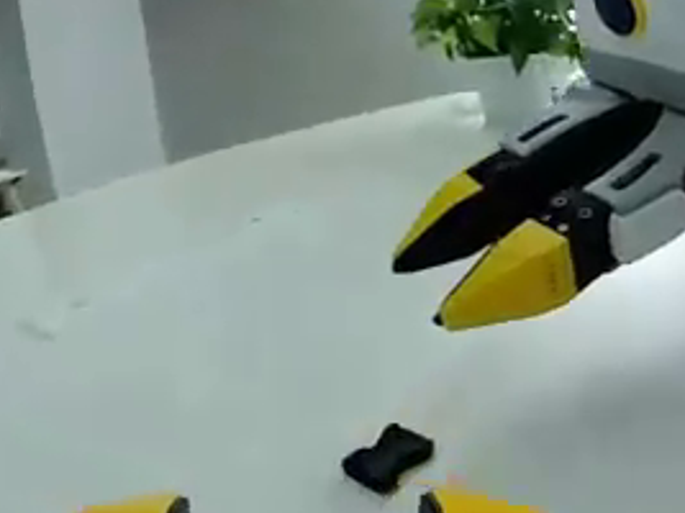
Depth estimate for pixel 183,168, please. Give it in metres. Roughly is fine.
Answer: Around 0.98 m.
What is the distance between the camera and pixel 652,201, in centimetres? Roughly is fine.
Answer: Somewhere near 16 cm.
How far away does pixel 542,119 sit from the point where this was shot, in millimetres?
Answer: Its depth is about 230 mm.
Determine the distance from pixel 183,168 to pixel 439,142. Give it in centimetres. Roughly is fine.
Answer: Close to 48 cm.
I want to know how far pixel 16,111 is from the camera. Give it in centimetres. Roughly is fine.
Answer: Its depth is about 251 cm.
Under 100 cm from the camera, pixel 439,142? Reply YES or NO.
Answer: YES
